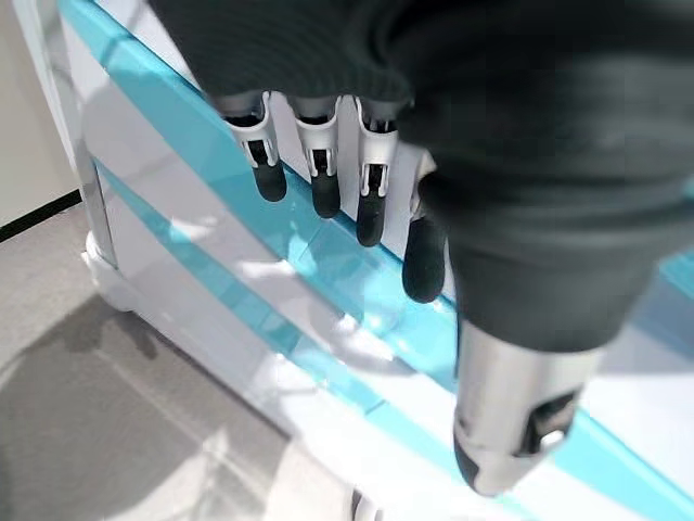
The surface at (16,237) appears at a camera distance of 0.54 m.
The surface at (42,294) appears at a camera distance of 0.52 m.
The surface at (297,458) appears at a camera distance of 0.57 m.
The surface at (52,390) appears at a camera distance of 0.47 m.
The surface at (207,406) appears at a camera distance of 0.55 m.
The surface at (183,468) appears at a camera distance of 0.49 m.
